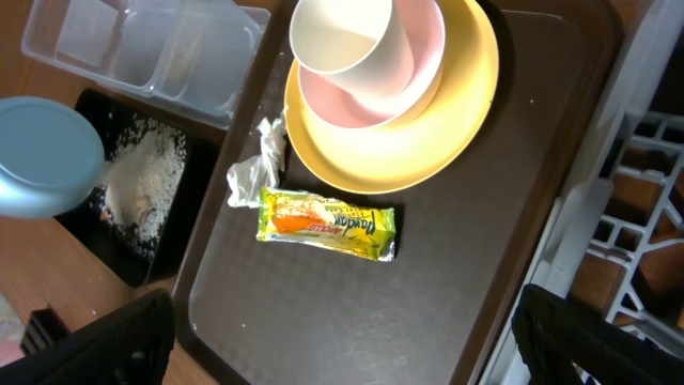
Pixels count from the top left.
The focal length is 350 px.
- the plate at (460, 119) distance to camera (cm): 26.3
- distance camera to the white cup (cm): 23.1
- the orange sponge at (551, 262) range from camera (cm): No orange sponge visible
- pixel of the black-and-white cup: Not in this picture
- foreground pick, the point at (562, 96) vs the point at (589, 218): point at (589, 218)
